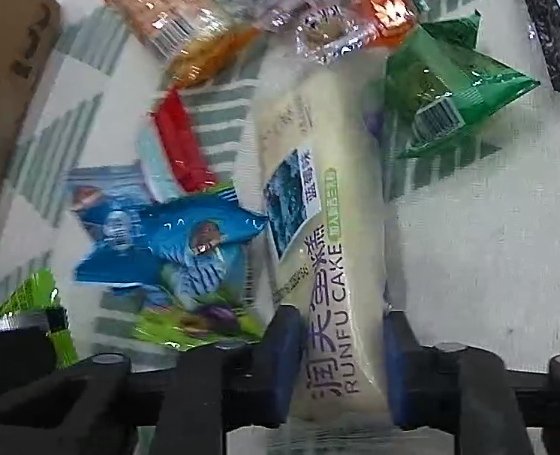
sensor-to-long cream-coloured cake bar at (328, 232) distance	136 millimeters.
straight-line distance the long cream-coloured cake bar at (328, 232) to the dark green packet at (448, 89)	68 millimeters.
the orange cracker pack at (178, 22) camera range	234 millimeters.
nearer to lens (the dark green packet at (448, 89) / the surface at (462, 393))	The surface at (462, 393).
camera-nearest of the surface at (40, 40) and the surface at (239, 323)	The surface at (239, 323).
